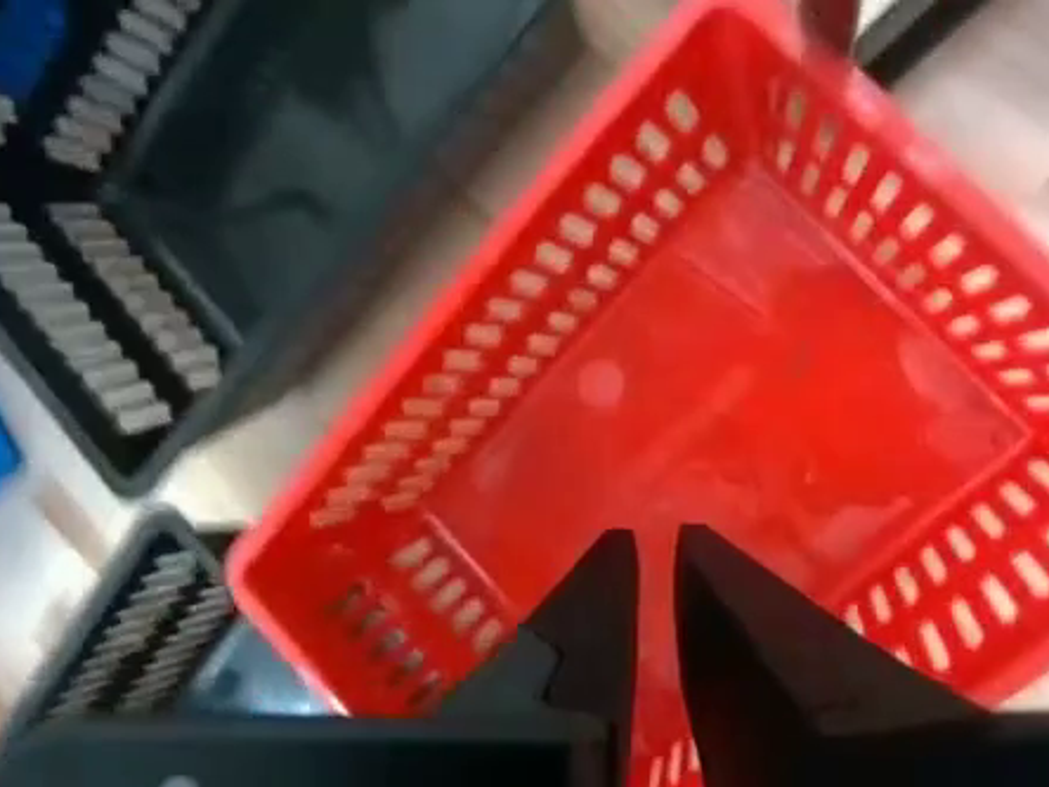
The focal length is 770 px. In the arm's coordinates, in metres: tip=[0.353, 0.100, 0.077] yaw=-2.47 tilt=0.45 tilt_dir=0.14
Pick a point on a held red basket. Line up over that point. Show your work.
Held red basket: at (766, 450)
Spot straight below the gripper: (752, 462)
Gap right in the image ~ 0.003 m
Gap up in the image ~ 0.003 m
Image right, in the arm's axes = (cos(yaw), sin(yaw)) = (cos(-2.47), sin(-2.47)) = (-0.783, -0.622)
Image up, in the arm's axes = (-sin(yaw), cos(yaw)) = (0.622, -0.783)
Move = gap right * image right + gap up * image up = 0.003 * (-0.783, -0.622) + 0.003 * (0.622, -0.783) = (0.000, -0.004) m
New position = tip + move = (0.353, 0.100) + (0.000, -0.004) = (0.353, 0.096) m
Length of the move = sqrt(0.000**2 + (-0.004)**2) = 0.004 m
Lined up before the move (within 0.02 m)? 0.004 < 0.02, so yes
